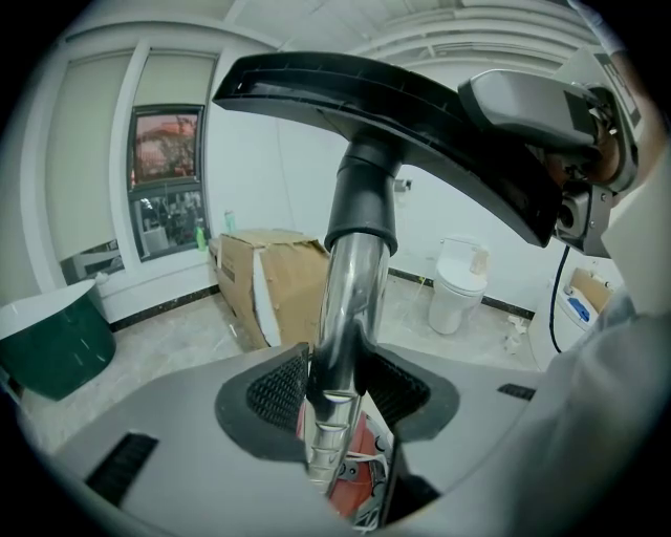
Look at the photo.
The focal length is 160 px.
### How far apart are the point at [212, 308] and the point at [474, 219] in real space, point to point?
Approximately 2.53 meters

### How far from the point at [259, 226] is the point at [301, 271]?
Approximately 1.19 meters

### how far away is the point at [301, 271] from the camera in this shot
Approximately 0.67 meters

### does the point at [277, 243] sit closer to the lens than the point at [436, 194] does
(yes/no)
Yes

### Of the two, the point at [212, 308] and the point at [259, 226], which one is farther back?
The point at [259, 226]

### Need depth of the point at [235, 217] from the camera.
Approximately 1.34 meters

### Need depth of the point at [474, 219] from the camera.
Approximately 1.20 meters

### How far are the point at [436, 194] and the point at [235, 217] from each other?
Approximately 1.99 meters

